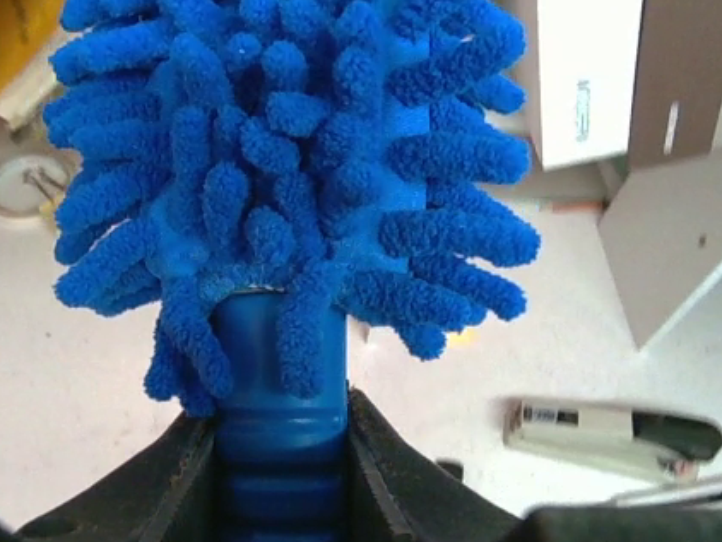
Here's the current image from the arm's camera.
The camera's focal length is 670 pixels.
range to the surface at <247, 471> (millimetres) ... 111
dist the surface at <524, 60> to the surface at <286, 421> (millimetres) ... 276
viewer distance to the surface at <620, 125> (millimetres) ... 356
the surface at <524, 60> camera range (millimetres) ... 340
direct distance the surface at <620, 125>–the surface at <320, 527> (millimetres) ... 303
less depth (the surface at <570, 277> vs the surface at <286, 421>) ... surface at <286, 421>
